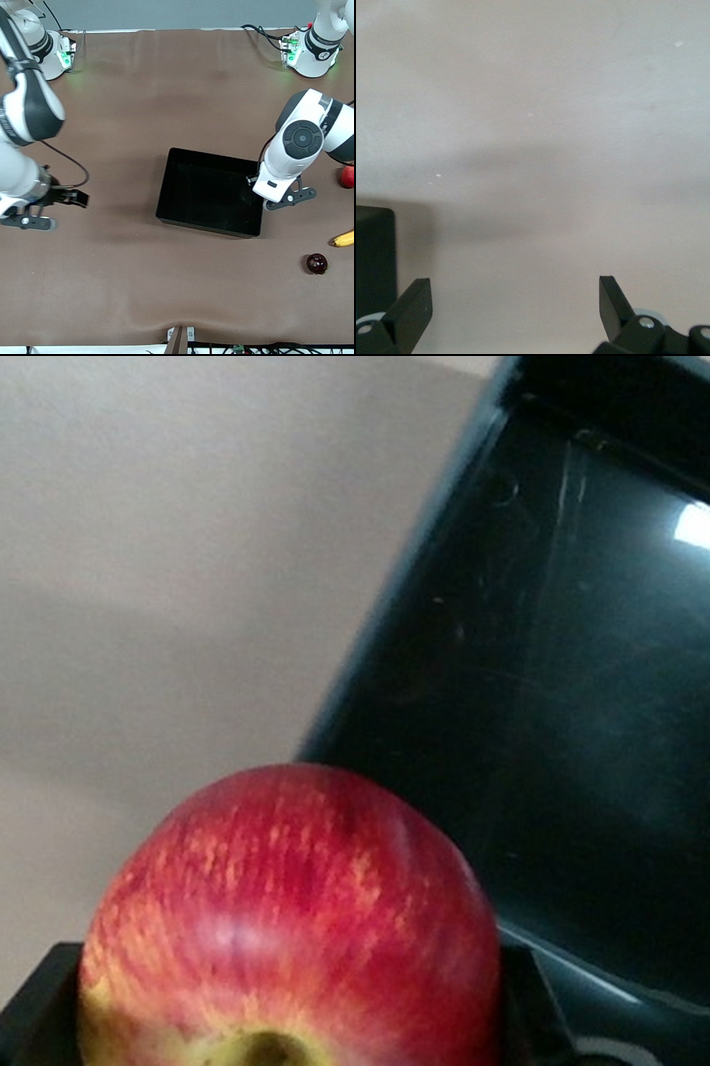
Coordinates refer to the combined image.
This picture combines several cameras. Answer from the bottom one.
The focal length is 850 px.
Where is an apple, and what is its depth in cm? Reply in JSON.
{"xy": [289, 979], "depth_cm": 12.3}
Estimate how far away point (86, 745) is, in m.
0.345
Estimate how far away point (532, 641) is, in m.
0.314
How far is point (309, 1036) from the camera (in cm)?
12.6
